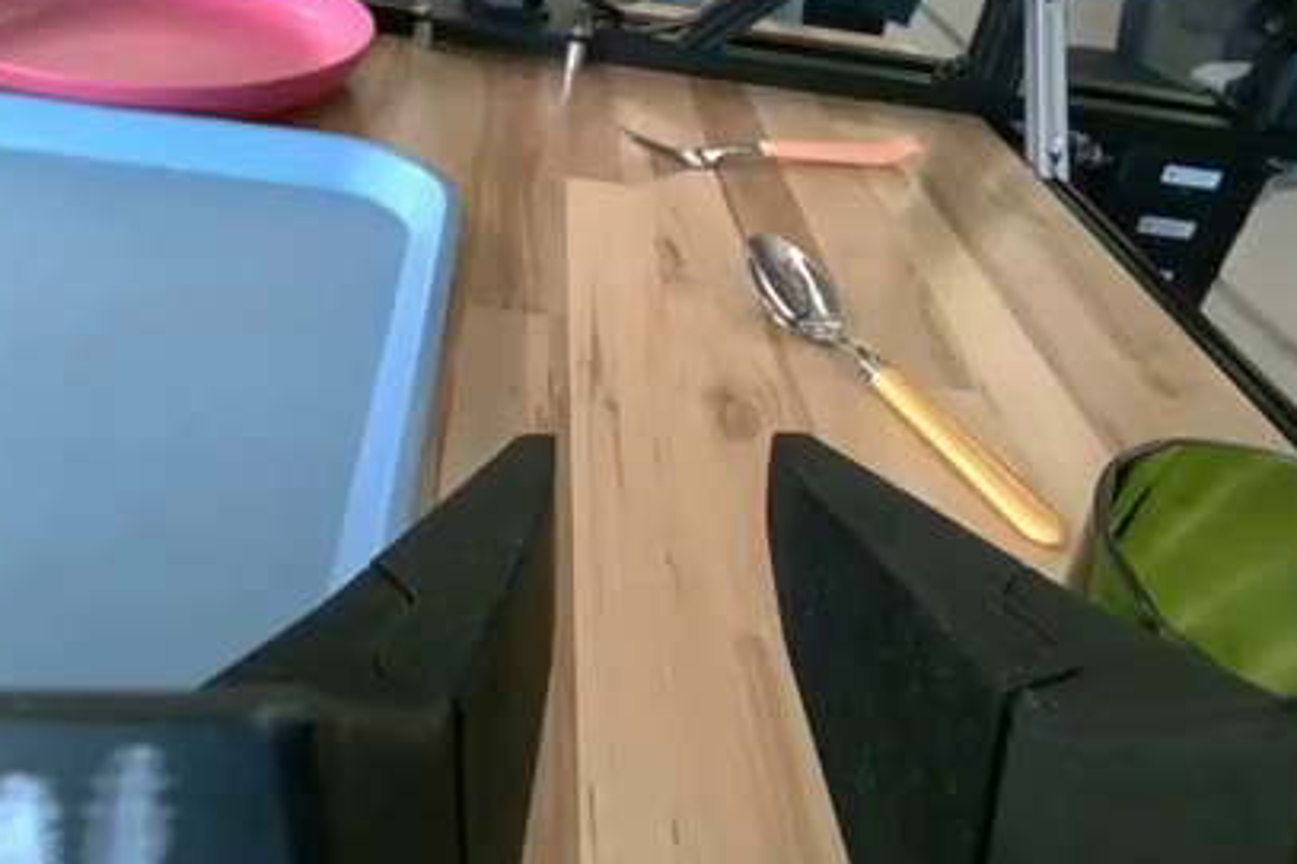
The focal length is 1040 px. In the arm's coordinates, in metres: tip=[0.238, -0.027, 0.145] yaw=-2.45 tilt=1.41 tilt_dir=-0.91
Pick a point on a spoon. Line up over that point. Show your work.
Spoon: pixel (798, 285)
Where the gripper would land: below the image
Offset right in the image ≈ 0.110 m
Offset up in the image ≈ 0.331 m
Image right, in the arm's axes = (cos(yaw), sin(yaw)) = (cos(-2.45), sin(-2.45)) = (-0.770, -0.638)
Image up, in the arm's axes = (-sin(yaw), cos(yaw)) = (0.638, -0.770)
Move = offset right × image right + offset up × image up = 0.110 × (-0.770, -0.638) + 0.331 × (0.638, -0.770) = (0.126, -0.325) m
Goal = tip + move = (0.238, -0.027) + (0.126, -0.325) = (0.364, -0.352) m
Distance to move = √(0.126² + (-0.325)²) = 0.349 m
Lined up before the move (within 0.02 m)? 0.349 ≥ 0.02, so no
